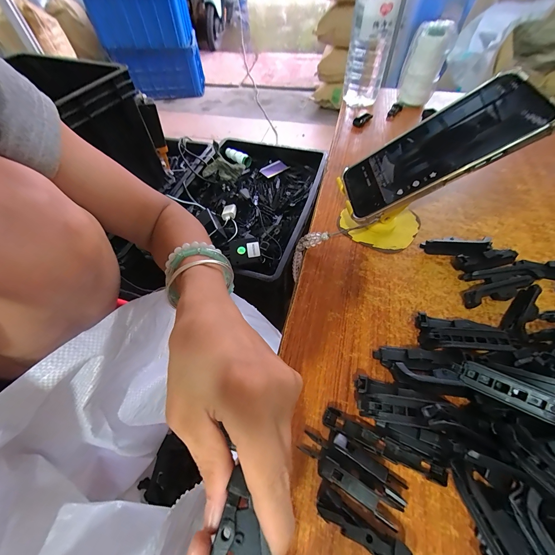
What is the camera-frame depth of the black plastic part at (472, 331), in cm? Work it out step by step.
Edge pixels: (416, 328), (516, 343)
Actual size parallel to the image plane ≈ 9.1 cm
Apparent size = √((516 - 416)² + (343 - 328)²) = 101 px
Focal length ≈ 270 px
Depth = focal length · actual size / apparent size = 270 · 9.1 / 101 = 24.3 cm
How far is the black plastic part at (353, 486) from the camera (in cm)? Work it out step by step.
Edge pixels: (304, 432), (405, 508)
Actual size parallel to the image plane ≈ 8.8 cm
Apparent size = √((405 - 304)² + (508 - 432)²) = 126 px
Depth = focal length · actual size / apparent size = 270 · 8.8 / 126 = 18.9 cm
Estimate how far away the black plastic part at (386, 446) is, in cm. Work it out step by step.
Edge pixels: (327, 407), (448, 463)
Actual size parallel to the image plane ≈ 9.8 cm
Apparent size = √((448 - 327)² + (463 - 407)²) = 133 px
Depth = focal length · actual size / apparent size = 270 · 9.8 / 133 = 19.9 cm
